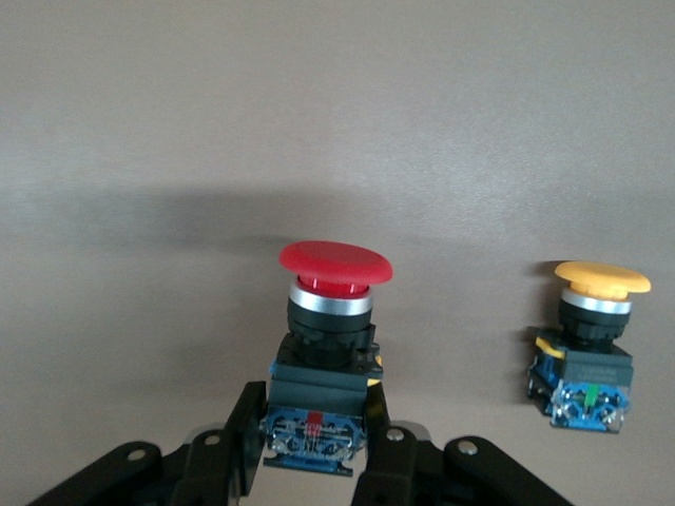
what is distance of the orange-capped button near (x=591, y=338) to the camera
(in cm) The orange-capped button near (x=591, y=338) has a depth from the camera of 18.3 centimetres.
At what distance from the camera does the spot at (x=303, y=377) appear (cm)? Looking through the camera, the spot at (x=303, y=377) is about 13.2 centimetres away.
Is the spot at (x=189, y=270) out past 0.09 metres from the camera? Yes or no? yes
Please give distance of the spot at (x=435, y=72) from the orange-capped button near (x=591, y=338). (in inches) The Euclidean distance from the spot at (x=435, y=72) to the orange-capped button near (x=591, y=338) measures 5.6 inches.
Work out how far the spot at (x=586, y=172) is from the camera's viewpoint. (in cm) Looking through the camera, the spot at (x=586, y=172) is about 19.9 centimetres away.
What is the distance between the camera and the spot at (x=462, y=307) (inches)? Measured from the camera, the spot at (x=462, y=307) is 8.3 inches away.
